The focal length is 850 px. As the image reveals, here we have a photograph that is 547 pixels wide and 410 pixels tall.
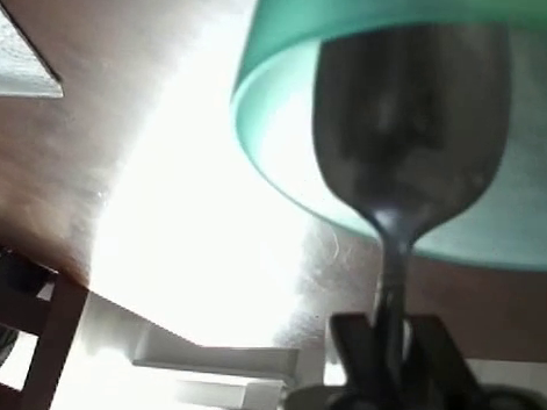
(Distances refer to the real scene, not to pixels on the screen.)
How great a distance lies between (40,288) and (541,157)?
31.38 inches

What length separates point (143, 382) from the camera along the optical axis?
1.877 m

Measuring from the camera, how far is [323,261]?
2.178 feet

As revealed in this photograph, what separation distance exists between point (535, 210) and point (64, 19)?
29.1 centimetres

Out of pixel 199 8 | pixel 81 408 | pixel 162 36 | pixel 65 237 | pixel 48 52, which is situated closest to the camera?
pixel 199 8

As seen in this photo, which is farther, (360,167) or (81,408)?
(81,408)

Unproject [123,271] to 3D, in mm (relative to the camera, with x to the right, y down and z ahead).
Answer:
(-144, 64, 808)

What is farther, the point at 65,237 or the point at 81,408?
the point at 81,408

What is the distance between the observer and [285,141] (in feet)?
0.584

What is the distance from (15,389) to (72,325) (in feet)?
0.298

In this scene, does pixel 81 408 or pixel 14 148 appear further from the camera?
pixel 81 408

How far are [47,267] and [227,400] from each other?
3.177 feet

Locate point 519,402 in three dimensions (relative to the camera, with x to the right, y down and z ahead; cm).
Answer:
(3.7, 3.0, 12.8)

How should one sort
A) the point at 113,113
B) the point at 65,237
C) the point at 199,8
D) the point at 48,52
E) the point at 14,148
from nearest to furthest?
the point at 199,8, the point at 48,52, the point at 113,113, the point at 14,148, the point at 65,237

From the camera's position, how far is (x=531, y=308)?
0.677 meters

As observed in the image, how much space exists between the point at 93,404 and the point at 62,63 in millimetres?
1593

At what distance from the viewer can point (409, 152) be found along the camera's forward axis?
17.0 cm

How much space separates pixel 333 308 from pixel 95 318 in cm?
125.8

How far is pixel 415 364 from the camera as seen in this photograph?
15.2 cm

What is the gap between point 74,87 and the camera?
473 mm

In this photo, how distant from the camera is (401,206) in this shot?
0.172 m

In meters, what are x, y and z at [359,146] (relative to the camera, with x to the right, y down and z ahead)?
(0.017, -0.011, 0.173)

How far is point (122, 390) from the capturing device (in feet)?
6.240
